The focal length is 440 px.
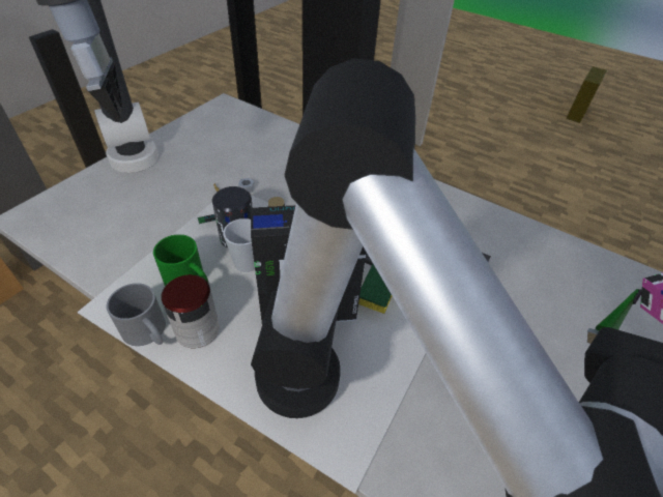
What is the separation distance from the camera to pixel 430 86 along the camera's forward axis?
2549mm

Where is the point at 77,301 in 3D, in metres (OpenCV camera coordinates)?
(-1.090, 0.229, 1.900)

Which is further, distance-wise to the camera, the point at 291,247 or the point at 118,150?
the point at 118,150

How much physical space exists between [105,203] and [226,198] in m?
0.33

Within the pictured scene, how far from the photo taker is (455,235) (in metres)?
0.33

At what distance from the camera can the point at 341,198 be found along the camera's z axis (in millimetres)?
358

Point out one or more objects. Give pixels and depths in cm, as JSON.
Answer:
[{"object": "sponge", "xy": [374, 292], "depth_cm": 80.5}, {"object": "mug", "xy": [134, 305], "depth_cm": 76.6}, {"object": "cup", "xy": [239, 252], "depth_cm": 80.5}, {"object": "can", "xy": [191, 311], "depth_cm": 66.5}]

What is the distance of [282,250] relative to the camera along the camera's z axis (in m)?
0.63

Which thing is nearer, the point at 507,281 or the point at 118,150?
the point at 507,281

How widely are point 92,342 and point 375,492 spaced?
1545 mm

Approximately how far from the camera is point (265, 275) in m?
0.67

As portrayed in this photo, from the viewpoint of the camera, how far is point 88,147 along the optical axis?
2242 mm

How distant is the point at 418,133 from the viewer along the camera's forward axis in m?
2.78

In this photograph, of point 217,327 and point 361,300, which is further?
point 361,300

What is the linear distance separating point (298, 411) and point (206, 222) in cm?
47.2

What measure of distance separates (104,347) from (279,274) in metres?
1.41

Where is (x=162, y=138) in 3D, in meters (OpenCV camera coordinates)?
(-0.444, -0.289, 1.163)

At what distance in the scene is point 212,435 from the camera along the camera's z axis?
1542 millimetres
